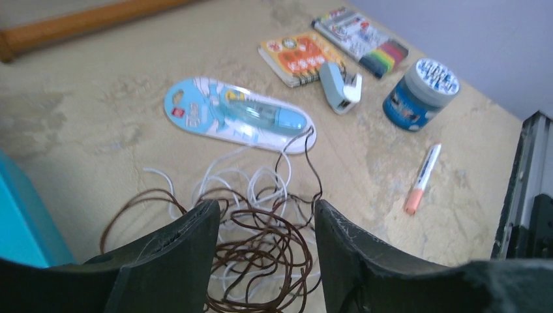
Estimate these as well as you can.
### Could you tell me the width of the stapler? (Unit: centimeters) Reply in plain English.
The estimated width of the stapler is 5 centimetres.

### Need depth of the stapler from the camera. (Unit: centimeters) Reply in plain English.
From where the picture was taken, the stapler is about 34 centimetres away.

